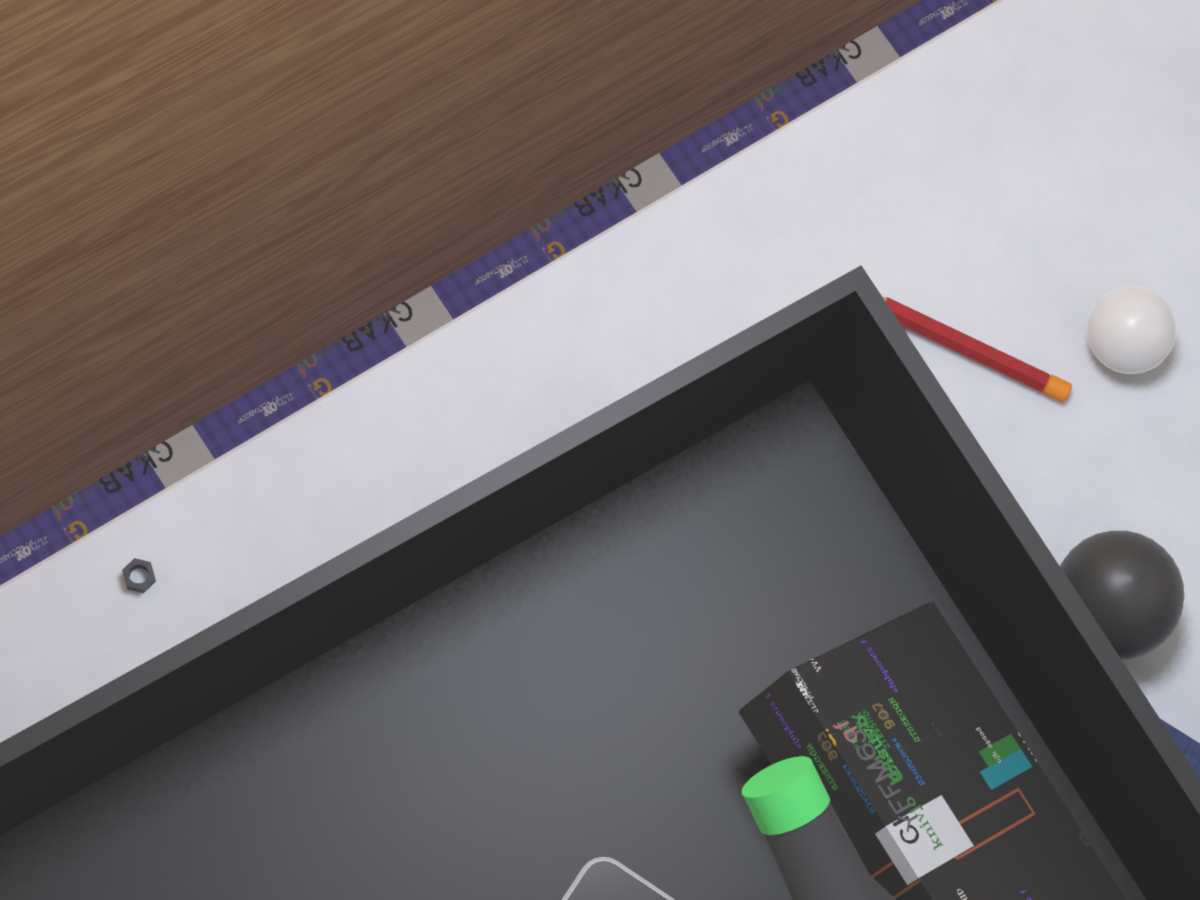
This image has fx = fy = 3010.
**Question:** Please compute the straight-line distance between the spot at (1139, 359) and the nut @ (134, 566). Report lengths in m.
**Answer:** 0.46 meters

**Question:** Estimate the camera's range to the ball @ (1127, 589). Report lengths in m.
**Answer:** 1.29 meters

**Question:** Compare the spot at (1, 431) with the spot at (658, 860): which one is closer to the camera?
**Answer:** the spot at (658, 860)

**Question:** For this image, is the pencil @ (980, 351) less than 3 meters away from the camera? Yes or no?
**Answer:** yes

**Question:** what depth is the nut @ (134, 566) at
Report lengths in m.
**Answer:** 1.30 meters

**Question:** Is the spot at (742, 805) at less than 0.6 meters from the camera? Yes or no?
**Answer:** no

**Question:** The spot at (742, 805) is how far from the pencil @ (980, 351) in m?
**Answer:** 0.24 meters

